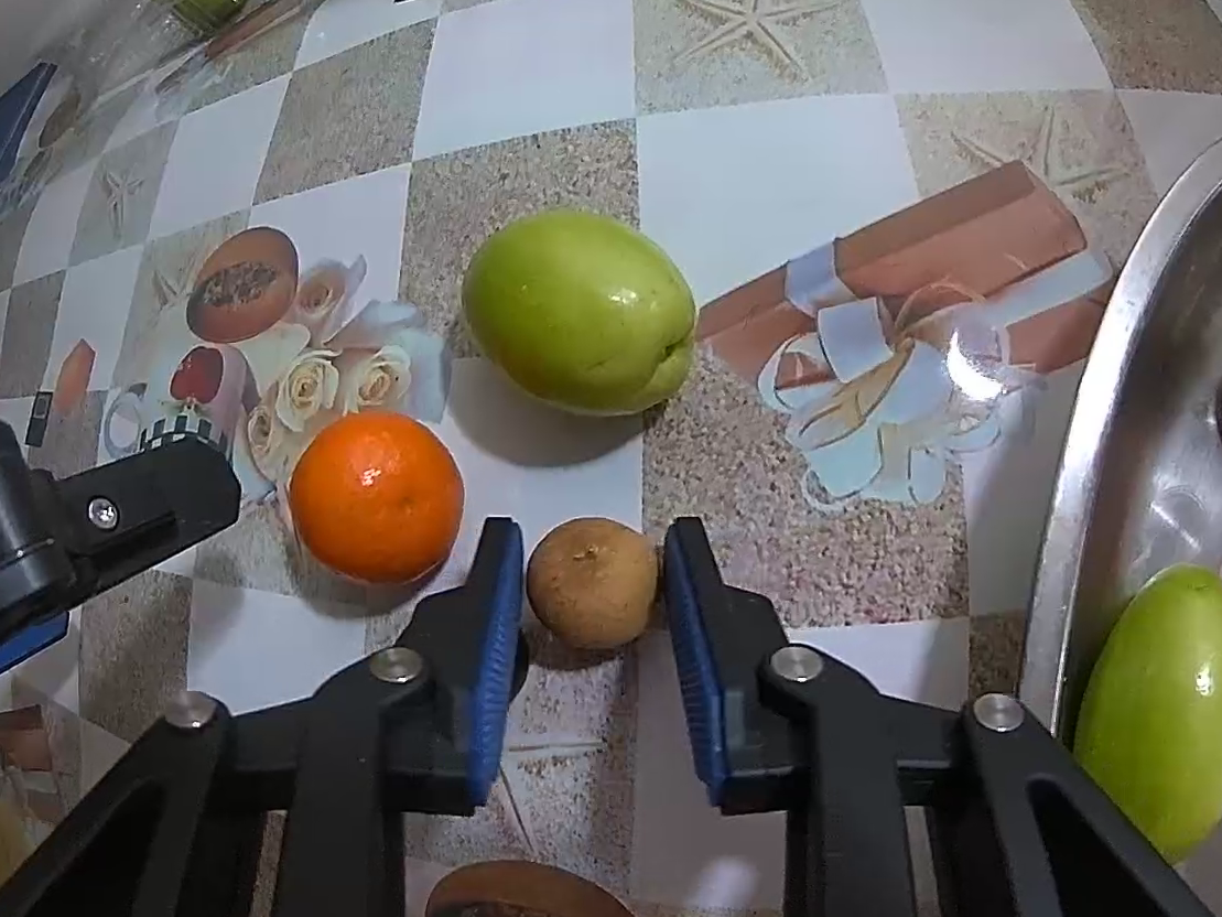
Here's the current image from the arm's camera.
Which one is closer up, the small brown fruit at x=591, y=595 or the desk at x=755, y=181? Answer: small brown fruit
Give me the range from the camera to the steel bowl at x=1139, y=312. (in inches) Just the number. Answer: 3.4
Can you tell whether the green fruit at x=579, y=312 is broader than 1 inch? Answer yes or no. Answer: yes
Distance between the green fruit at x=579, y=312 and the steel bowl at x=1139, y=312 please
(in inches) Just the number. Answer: 4.0
